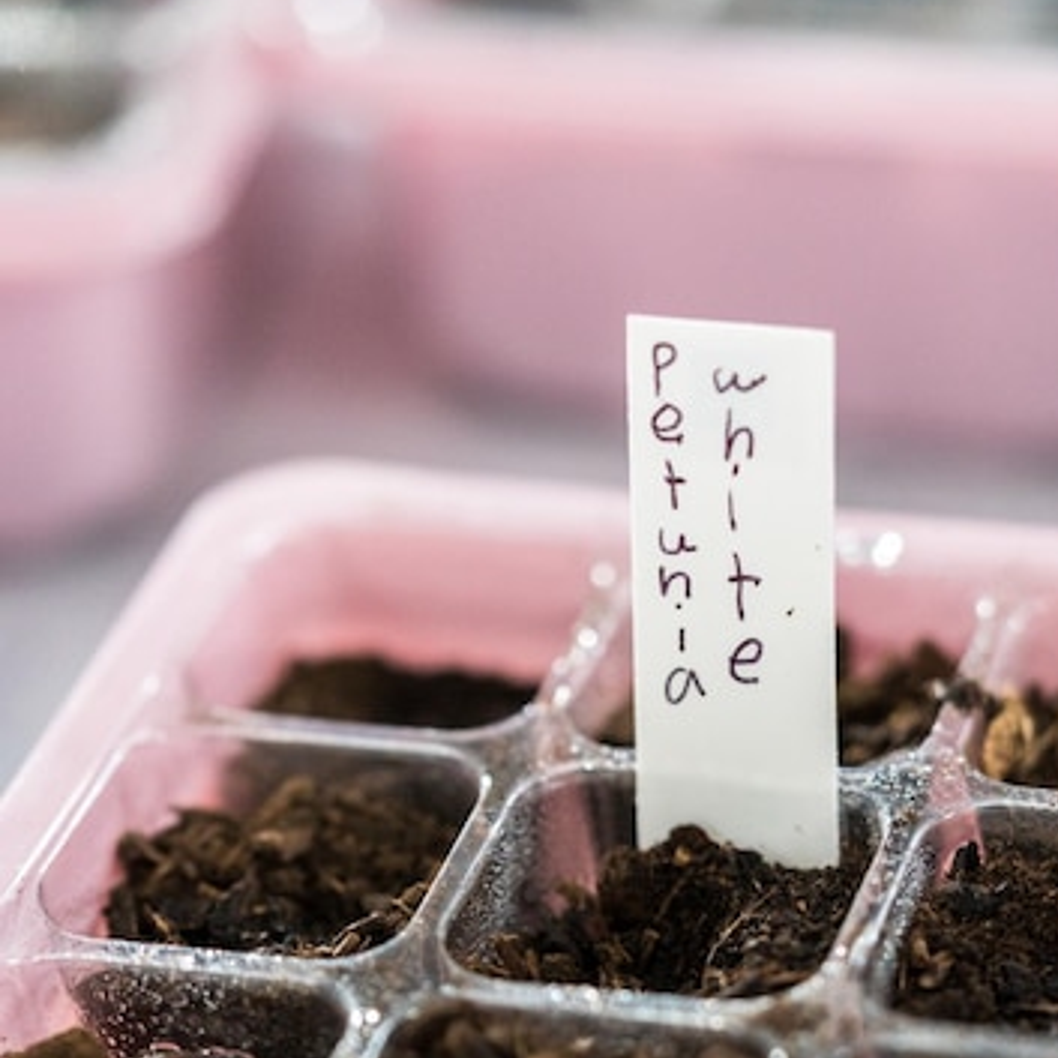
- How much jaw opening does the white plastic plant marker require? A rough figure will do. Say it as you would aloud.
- nineteen millimetres
